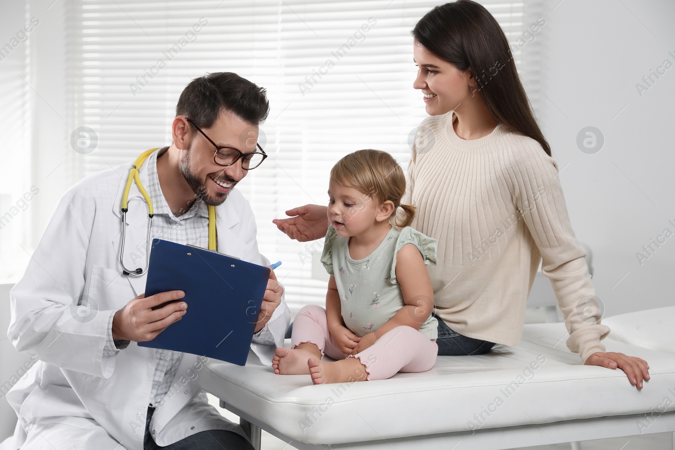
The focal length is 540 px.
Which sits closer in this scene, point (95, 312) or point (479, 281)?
point (95, 312)

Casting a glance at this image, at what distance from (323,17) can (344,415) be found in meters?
2.75

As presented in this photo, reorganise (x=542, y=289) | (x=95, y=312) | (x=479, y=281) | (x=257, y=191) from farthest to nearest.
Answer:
1. (x=257, y=191)
2. (x=542, y=289)
3. (x=479, y=281)
4. (x=95, y=312)

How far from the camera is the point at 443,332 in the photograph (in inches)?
58.6

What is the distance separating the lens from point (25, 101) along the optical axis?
347 cm

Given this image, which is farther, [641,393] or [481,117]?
[481,117]

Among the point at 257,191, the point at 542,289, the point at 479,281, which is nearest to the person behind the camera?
the point at 479,281

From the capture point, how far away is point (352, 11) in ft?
10.6

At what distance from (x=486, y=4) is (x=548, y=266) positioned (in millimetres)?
2055

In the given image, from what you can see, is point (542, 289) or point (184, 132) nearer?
point (184, 132)

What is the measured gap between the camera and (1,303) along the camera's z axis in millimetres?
1622

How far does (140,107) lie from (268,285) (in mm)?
2673

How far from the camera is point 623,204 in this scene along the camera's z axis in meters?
2.68

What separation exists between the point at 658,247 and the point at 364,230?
6.30 feet

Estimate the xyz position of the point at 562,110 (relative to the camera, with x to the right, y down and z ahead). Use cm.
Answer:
(118, -60, 284)

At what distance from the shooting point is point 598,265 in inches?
109

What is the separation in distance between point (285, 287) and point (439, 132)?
77.3 inches

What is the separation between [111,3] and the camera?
11.4ft

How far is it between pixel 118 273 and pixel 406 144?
2.20 metres

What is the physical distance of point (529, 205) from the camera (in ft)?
4.48

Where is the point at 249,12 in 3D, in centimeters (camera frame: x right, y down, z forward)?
(-54, -131, 333)

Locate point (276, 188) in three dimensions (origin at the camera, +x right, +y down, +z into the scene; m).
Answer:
(-0.38, -0.23, 3.37)

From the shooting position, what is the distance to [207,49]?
3.38m
